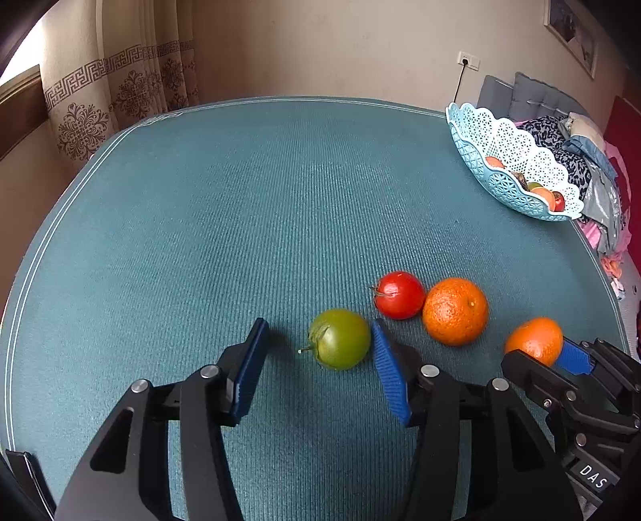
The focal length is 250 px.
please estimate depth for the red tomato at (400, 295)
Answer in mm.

Depth: 123 millimeters.

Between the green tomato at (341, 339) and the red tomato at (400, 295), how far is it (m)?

Roughly 0.041 meters.

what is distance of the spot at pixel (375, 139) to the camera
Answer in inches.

10.8 inches or so.

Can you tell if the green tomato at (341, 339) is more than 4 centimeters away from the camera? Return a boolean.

true

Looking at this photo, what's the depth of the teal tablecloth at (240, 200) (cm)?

18.6 centimeters, roughly.

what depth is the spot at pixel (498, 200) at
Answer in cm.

22.1 centimeters from the camera.

